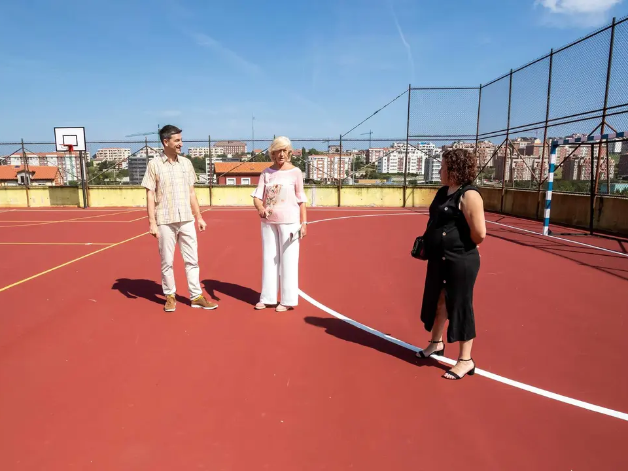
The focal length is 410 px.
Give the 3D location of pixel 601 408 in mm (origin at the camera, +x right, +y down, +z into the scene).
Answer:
(1986, 1195, 2816)

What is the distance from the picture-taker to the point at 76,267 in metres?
6.76

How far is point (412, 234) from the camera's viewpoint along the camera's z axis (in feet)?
34.7

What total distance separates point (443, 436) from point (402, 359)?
103 cm

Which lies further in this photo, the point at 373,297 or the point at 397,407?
the point at 373,297

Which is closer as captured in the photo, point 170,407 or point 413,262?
point 170,407

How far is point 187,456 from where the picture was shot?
2340 mm

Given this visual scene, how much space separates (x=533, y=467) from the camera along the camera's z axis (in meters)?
2.27

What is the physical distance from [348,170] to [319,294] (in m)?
14.9

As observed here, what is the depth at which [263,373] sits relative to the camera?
327 cm

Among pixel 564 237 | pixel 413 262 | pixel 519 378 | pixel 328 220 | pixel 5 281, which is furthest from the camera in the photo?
pixel 328 220

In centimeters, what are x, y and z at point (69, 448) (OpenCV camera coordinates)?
(-144, 125, 241)

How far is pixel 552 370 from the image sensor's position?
3341 mm

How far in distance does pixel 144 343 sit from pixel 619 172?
12356 millimetres

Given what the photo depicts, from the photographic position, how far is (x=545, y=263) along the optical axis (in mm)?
7143

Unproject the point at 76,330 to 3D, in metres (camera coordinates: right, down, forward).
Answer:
(-2.40, 0.96, 4.13)

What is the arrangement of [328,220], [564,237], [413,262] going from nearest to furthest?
[413,262] < [564,237] < [328,220]

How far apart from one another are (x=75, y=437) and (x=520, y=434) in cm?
275

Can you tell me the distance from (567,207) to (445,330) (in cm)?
1036

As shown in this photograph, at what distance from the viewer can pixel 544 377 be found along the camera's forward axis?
3.23m

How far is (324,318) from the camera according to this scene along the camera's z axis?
4.50 metres

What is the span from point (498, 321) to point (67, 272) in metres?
6.22
